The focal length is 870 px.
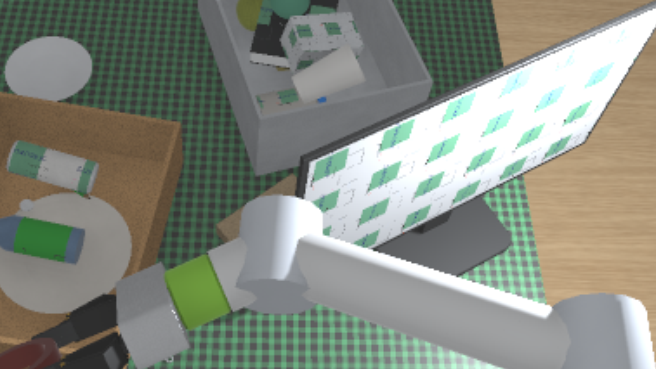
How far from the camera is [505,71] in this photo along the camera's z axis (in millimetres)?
1095

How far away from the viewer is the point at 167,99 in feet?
5.13

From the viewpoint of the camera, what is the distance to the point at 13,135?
1.49m

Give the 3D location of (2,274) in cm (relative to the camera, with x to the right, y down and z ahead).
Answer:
(-49.6, 13.6, 134.1)

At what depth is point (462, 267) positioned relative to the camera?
144.1 cm

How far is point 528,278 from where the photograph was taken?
4.773 ft

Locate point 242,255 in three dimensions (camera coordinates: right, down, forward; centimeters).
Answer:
(-9.1, 7.5, 93.3)

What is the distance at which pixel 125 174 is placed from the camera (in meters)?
1.47

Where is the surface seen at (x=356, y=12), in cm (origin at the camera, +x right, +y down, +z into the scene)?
(5.7, -33.9, 169.2)

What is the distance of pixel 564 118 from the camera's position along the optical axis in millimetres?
1356

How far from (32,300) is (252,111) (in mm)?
442

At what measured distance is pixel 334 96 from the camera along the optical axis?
160.5 cm

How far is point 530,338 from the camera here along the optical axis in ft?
2.71
